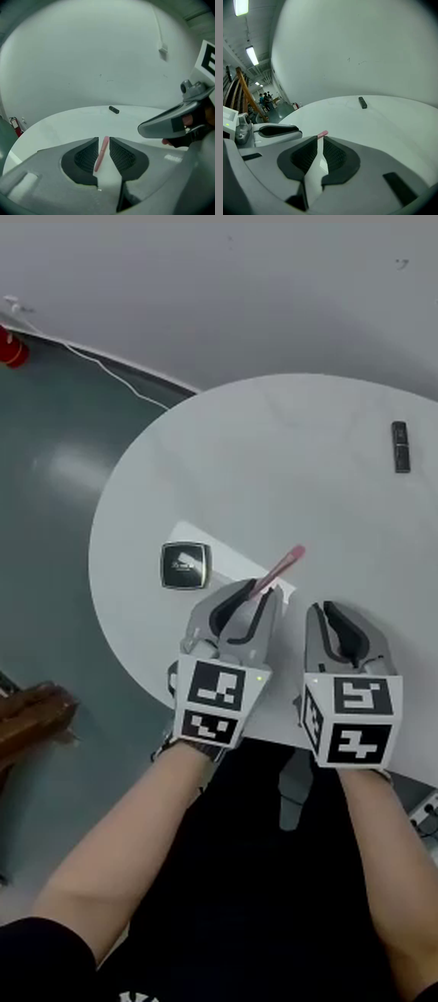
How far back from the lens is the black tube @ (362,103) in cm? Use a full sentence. The range from the camera to the black tube @ (362,103) is 26.9 cm.
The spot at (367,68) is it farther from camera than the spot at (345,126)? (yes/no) yes
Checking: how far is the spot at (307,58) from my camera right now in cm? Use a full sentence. From the lens, the spot at (307,58) is about 50.2 cm away.
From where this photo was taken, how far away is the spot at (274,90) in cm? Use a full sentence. The spot at (274,90) has a depth from the camera of 306.8 cm.
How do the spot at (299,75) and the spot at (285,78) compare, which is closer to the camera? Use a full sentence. Of the spot at (299,75) and the spot at (285,78), nearest the camera position is the spot at (299,75).
